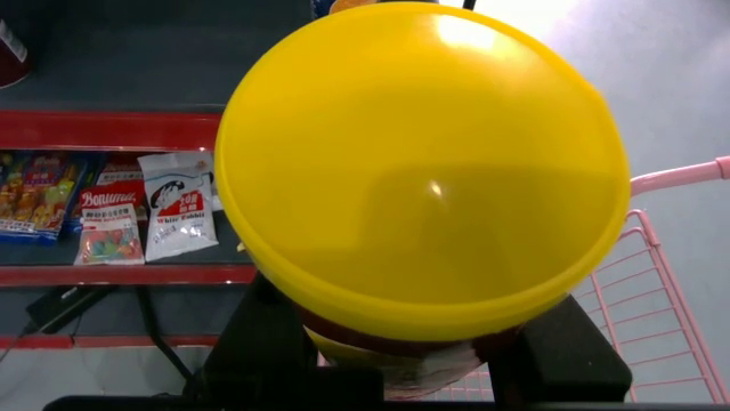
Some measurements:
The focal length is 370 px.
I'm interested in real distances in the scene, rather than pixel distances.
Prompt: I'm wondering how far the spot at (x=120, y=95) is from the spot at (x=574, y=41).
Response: 225.8 centimetres

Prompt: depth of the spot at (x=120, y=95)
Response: 35.9 centimetres

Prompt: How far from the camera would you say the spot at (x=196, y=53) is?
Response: 40.0 centimetres

